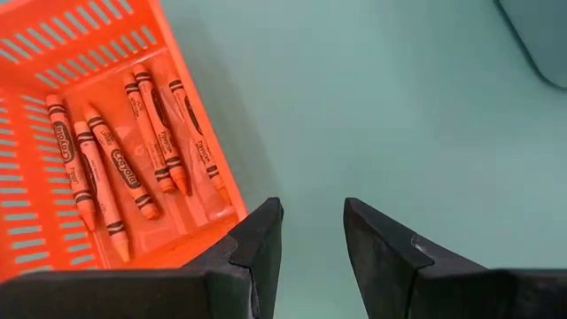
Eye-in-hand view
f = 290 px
Operator: To hold on to the orange tray seen at (x=75, y=41) for as long as possible while panning, which way should the camera go, left or right?
Robot: left
Operator: In a left-right mirrored copy of this photo, which side shows the orange crayon seen at (x=103, y=133), left or right?
Robot: right
Operator: After exchanging the two side halves of this picture, would the left half contain the part of the orange tray seen at (x=75, y=41)?
Robot: no
